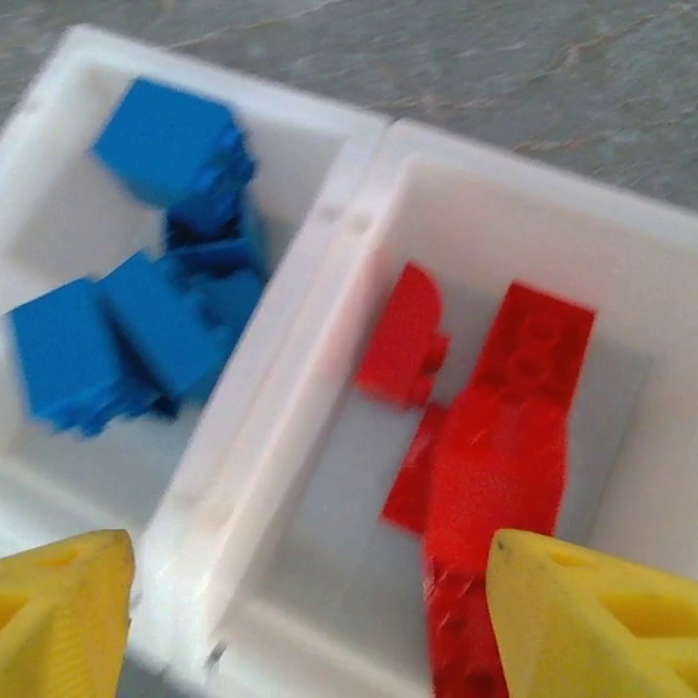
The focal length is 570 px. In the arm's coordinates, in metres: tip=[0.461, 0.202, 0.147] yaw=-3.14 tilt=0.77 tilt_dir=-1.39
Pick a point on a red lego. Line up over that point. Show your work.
Red lego: at (406, 355)
Going straight down, the gripper lands at: (368, 537)
Offset right in the image ≈ 0.017 m
Offset up in the image ≈ 0.059 m
Image right, in the arm's axes = (cos(yaw), sin(yaw)) = (cos(-3.14), sin(-3.14)) = (-1.000, -0.002)
Image up, in the arm's axes = (-sin(yaw), cos(yaw)) = (0.002, -1.000)
Move = offset right * image right + offset up * image up = 0.017 * (-1.000, -0.002) + 0.059 * (0.002, -1.000) = (-0.017, -0.059) m
Goal = tip + move = (0.461, 0.202) + (-0.017, -0.059) = (0.444, 0.143) m
Distance to move = sqrt((-0.017)^2 + (-0.059)^2) = 0.061 m
Lined up to begin with (within 0.02 m)? 0.061 >= 0.02, so no
